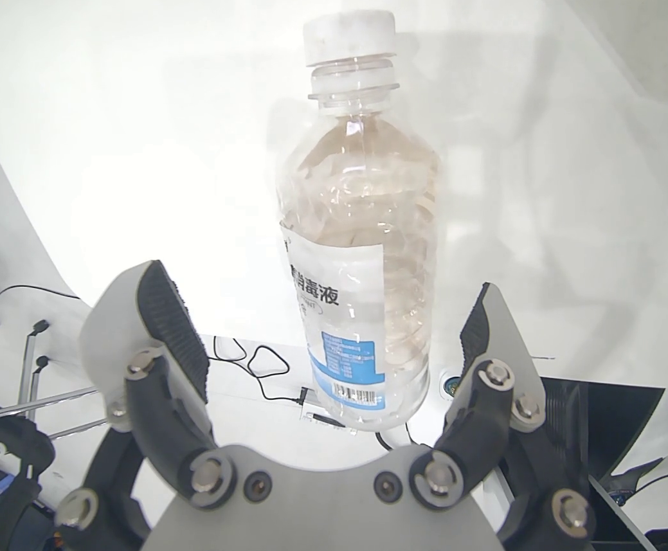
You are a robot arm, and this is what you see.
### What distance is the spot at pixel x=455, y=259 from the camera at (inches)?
6.5 in

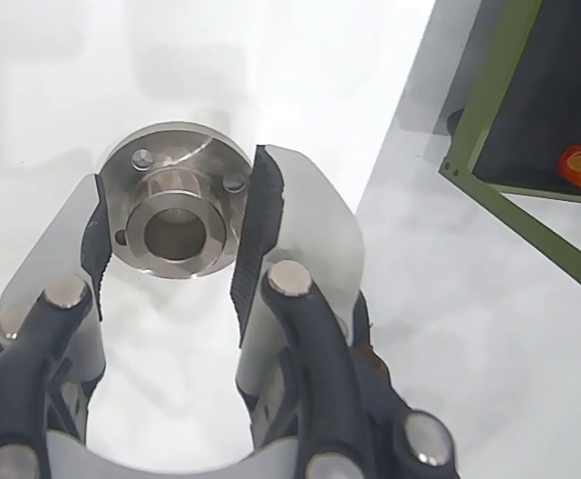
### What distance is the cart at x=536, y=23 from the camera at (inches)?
24.4 in

